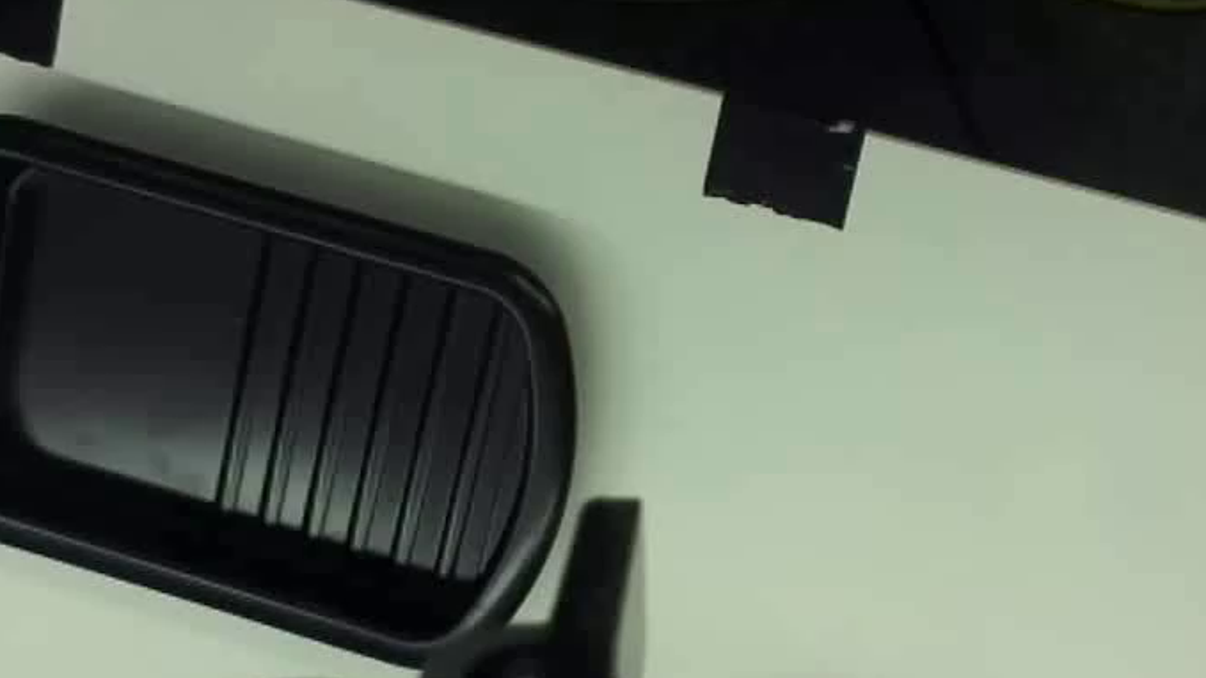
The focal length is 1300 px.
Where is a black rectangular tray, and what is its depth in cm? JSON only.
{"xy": [228, 386], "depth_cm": 48.2}
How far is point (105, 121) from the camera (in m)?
0.47
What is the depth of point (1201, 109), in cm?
113.8
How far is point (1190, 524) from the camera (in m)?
0.45
